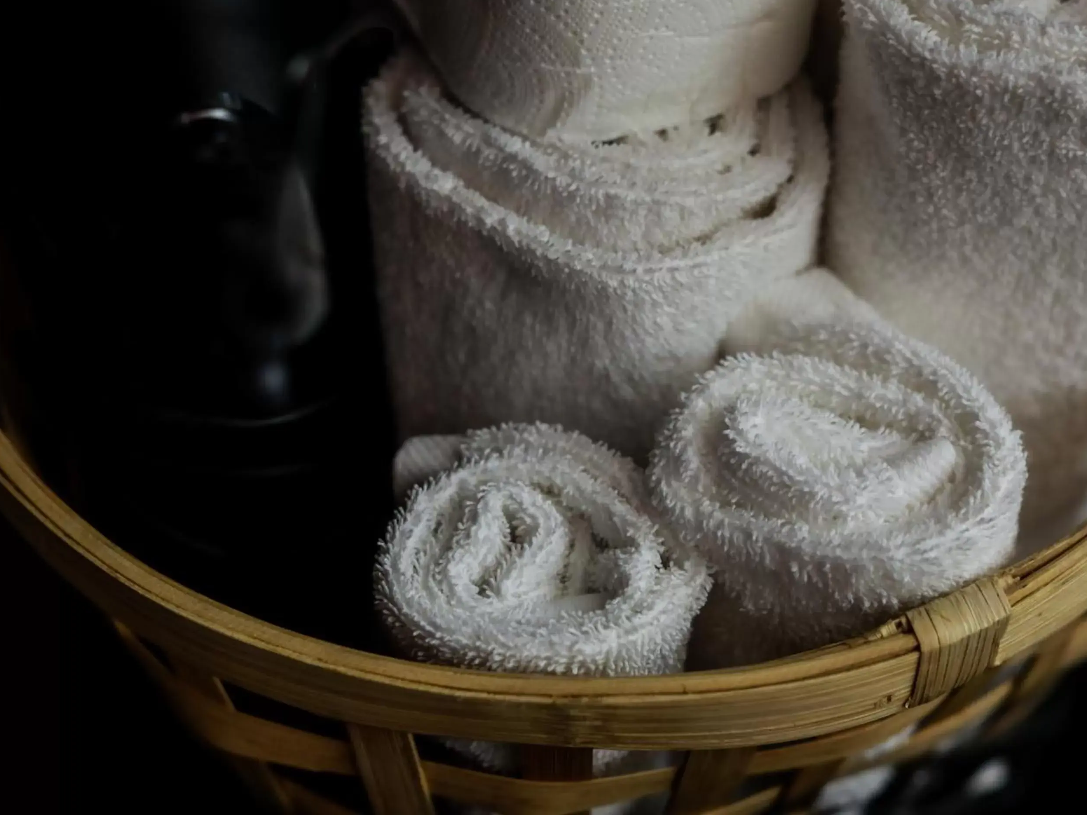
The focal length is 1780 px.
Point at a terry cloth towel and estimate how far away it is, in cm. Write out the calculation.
Position in the image: (574, 258)
Endpoints: (382, 290), (818, 211)
Size in the image = √((818 − 382)² + (290 − 211)²) = 443 px
True size ≈ 12.0 cm
Distance = focal length × true size / size in the image = 1780 × 12.0 / 443 = 48.2 cm
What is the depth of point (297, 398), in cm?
53.3
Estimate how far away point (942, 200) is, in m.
0.47
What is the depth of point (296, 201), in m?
0.52
